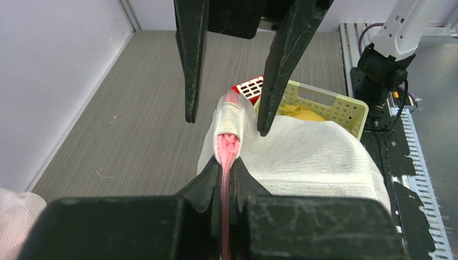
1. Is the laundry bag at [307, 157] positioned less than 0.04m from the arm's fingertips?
no
